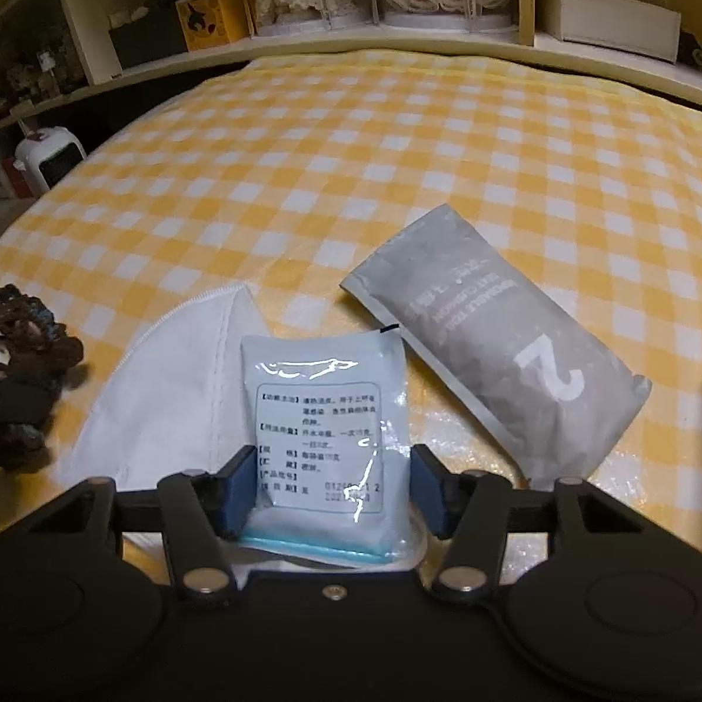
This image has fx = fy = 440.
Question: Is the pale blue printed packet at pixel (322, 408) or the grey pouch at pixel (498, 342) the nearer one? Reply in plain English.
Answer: Between the grey pouch at pixel (498, 342) and the pale blue printed packet at pixel (322, 408), the nearer to the camera turns out to be the pale blue printed packet.

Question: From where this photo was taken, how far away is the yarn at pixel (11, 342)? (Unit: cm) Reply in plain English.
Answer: The depth of the yarn at pixel (11, 342) is 17.0 cm.

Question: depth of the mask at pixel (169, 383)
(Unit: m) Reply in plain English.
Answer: Relative to the camera, the mask at pixel (169, 383) sits at a depth of 0.186 m.

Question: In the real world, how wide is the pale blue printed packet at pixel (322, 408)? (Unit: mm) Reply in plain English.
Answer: The pale blue printed packet at pixel (322, 408) is approximately 49 mm in width.

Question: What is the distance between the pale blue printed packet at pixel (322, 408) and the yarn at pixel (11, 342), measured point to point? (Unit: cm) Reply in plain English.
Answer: The distance separating the pale blue printed packet at pixel (322, 408) and the yarn at pixel (11, 342) is roughly 15.8 cm.

